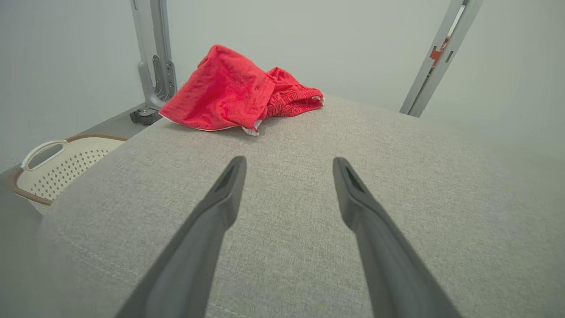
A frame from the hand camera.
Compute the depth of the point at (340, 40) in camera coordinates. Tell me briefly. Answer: About 716 millimeters from the camera.
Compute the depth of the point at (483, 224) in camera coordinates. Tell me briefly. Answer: About 241 millimeters from the camera.
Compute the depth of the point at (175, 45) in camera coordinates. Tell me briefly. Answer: About 893 millimeters from the camera.
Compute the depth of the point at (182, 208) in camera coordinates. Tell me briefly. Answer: About 214 millimeters from the camera.
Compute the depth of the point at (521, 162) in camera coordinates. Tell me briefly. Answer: About 370 millimeters from the camera.
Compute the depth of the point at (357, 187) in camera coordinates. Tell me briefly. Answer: About 87 millimeters from the camera.
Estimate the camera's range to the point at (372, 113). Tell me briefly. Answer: 456 millimeters, roughly.
